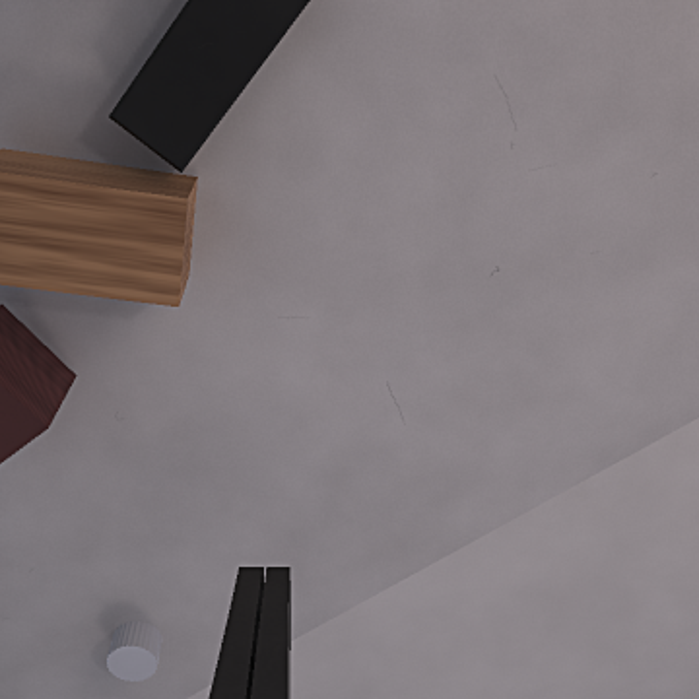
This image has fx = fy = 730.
Work out where to send the fingers, relative to themselves, to reach the block seen at <80, 228>. Answer in a sentence.
=> Move the gripper 6.0 cm to the left, 3.3 cm up and 10.5 cm forward.
From the wrist camera, does the block seen at <200, 72> show up left or right of the gripper? Answer in a sentence.
=> I'd say left.
In the picture from the camera on the wrist, what's the up/down difference between the block seen at <200, 72> and the gripper's direction line? Tell me briefly.
=> 7.4 cm up in the wrist view.
